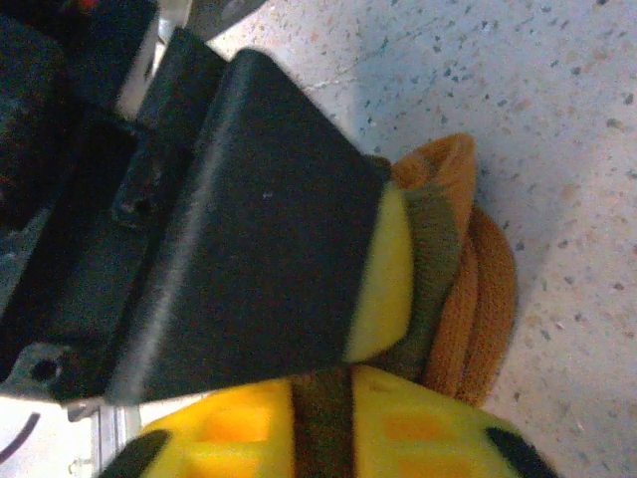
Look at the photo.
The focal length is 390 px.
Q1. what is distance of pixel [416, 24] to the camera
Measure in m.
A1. About 0.133 m.

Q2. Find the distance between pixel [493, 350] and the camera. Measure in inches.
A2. About 3.7 in.

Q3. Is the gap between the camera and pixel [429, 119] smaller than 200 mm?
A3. Yes.

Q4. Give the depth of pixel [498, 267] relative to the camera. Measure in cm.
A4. About 9.7 cm.

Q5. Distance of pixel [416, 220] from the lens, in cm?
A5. About 9.6 cm.

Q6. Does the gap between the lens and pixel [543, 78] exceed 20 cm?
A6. No.

